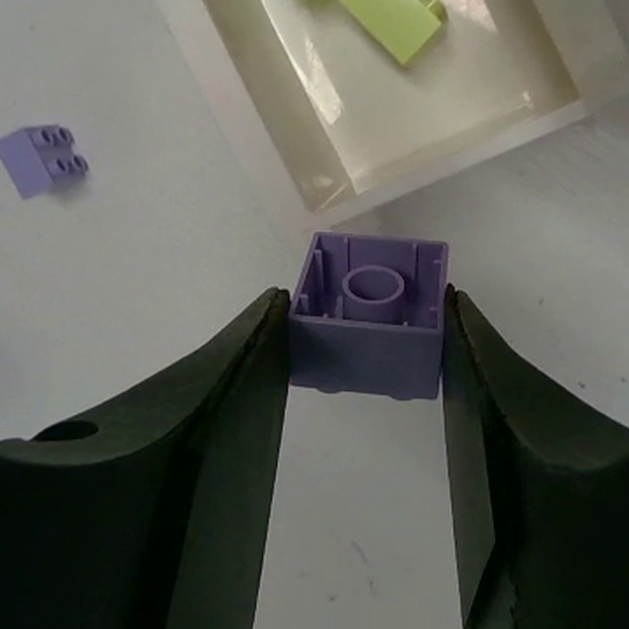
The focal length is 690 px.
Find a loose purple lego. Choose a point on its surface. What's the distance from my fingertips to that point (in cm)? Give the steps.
Where the fingertips would meet: at (368, 303), depth ≈ 14.9 cm
Loose purple lego: at (43, 159), depth ≈ 34.0 cm
Ahead = object depth - fingertip depth = 34.0 - 14.9 = 19.1 cm
Right of the fingertips ≈ -17.0 cm
Down from the fingertips ≈ -5.0 cm
Total distance = √(ahead² + right² + down²) = √(19.1² + (-17.0)² + (-5.0)²) = 26.1 cm
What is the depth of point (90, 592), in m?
0.056
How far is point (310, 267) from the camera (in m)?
0.150
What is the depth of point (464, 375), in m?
0.102
